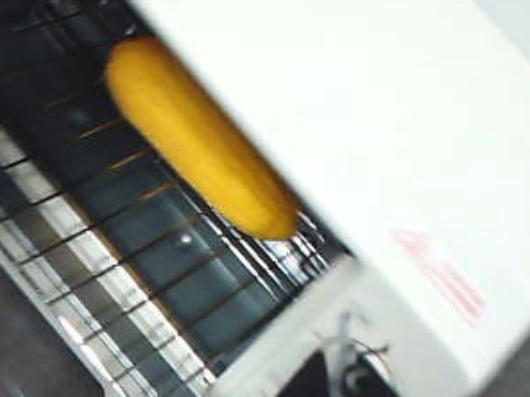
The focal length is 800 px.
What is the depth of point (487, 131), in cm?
38.8
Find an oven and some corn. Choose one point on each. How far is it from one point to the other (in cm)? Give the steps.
Oven: at (342, 22), depth ≈ 37.3 cm
Corn: at (199, 136), depth ≈ 40.8 cm
Offset across the image ≈ 8.8 cm
Depth offset = 40.8 − 37.3 = 3.5 cm
Total distance = √(offset across the image² + depth offset²) = √(8.8² + 3.5²) = 9.5 cm
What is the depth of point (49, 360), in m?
0.432
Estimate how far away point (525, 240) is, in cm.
35.6
